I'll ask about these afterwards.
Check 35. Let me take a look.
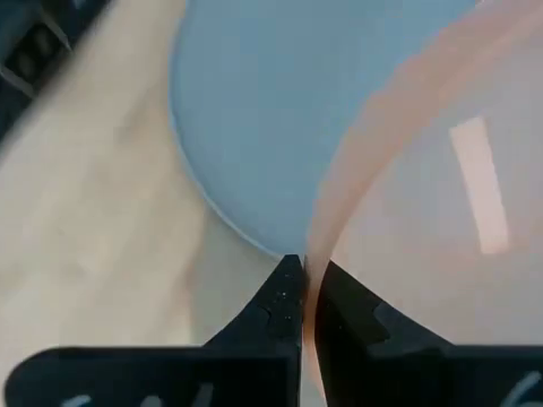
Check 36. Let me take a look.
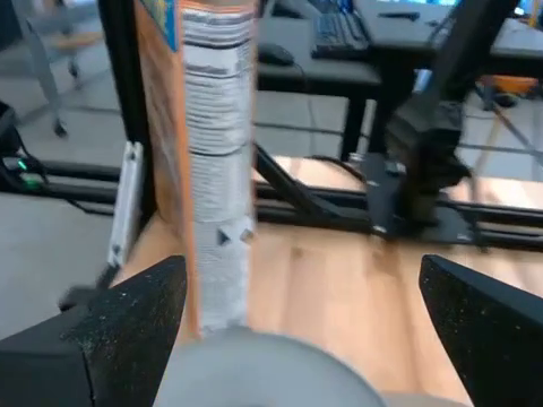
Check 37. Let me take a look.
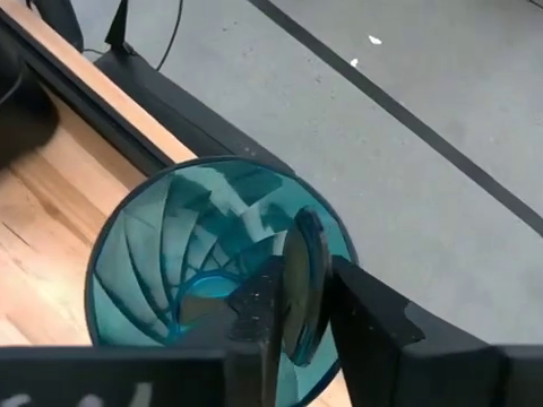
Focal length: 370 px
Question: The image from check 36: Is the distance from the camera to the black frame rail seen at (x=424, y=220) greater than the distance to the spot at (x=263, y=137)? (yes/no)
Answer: no

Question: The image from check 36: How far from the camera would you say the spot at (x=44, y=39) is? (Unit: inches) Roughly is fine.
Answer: 88 in

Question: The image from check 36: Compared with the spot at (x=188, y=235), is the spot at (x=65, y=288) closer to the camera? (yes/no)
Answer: no

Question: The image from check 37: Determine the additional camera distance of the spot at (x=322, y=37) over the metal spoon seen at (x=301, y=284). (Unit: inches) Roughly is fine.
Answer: 58 in

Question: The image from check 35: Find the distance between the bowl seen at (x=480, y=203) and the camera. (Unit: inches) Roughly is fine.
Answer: 5 in

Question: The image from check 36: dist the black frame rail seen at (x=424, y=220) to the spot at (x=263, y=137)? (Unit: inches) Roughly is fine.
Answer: 83 in

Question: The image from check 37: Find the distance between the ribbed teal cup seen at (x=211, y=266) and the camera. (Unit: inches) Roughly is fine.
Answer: 5 in

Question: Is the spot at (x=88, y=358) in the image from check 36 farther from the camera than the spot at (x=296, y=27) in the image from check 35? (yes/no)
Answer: no

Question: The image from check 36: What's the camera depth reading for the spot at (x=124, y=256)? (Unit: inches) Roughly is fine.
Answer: 18 in

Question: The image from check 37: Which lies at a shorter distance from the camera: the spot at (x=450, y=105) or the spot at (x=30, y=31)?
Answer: the spot at (x=30, y=31)

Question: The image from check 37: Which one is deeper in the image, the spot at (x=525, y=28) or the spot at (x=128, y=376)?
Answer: the spot at (x=525, y=28)

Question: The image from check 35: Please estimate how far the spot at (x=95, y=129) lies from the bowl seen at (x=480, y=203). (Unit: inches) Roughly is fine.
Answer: 9 in

